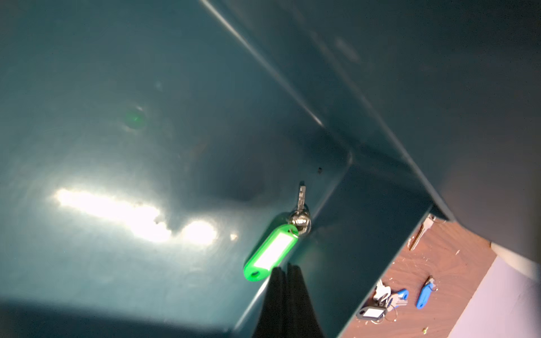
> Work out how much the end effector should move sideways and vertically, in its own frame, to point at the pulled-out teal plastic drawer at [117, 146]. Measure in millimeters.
77 mm left; 57 mm up
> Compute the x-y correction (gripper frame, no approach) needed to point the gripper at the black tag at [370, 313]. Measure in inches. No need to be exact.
5 in right; 7 in down
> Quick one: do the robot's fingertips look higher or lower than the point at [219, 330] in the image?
higher
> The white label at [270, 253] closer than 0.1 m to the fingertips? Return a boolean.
true
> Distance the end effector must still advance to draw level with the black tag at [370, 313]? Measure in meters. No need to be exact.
0.08 m
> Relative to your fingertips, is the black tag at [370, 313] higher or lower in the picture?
lower
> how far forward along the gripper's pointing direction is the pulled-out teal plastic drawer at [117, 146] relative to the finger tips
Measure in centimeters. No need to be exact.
2 cm
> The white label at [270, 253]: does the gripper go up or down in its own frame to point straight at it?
down
